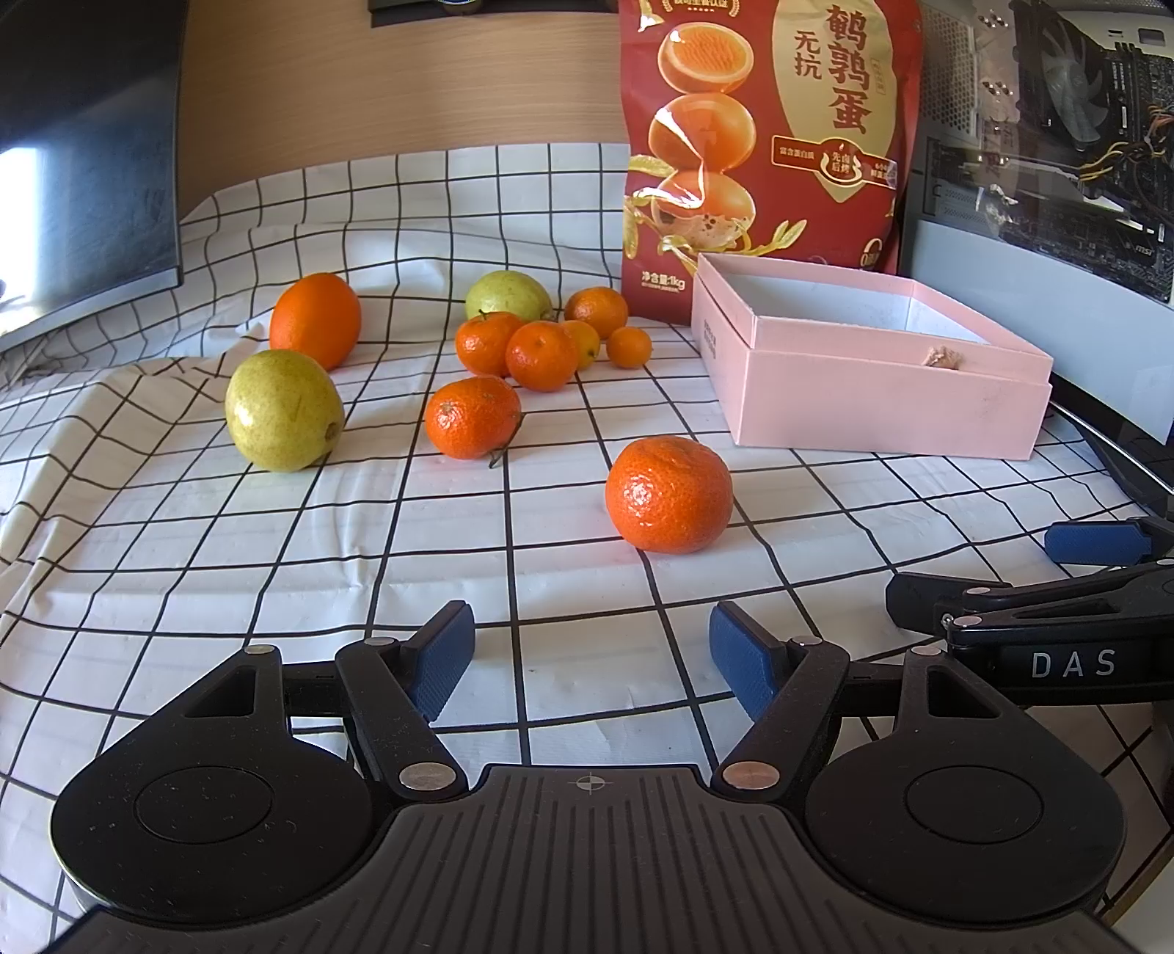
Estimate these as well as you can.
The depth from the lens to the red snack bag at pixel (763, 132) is 36 centimeters.
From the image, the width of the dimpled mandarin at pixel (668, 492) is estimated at 5 centimeters.
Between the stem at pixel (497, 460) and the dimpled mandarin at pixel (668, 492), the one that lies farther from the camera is the stem.
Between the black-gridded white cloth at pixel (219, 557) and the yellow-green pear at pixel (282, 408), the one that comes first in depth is the black-gridded white cloth.
